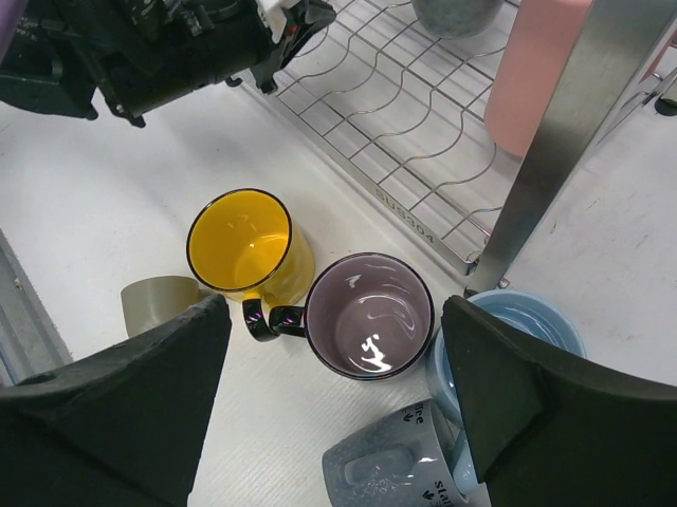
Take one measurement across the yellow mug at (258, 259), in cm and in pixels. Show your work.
Actual size: about 11.2 cm
Edges: (206, 205), (298, 300)
Size in the image = sqrt((298 - 206)^2 + (300 - 205)^2) = 132 px
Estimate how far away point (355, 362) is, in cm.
34.5
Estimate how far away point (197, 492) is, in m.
0.340
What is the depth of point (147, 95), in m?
0.285
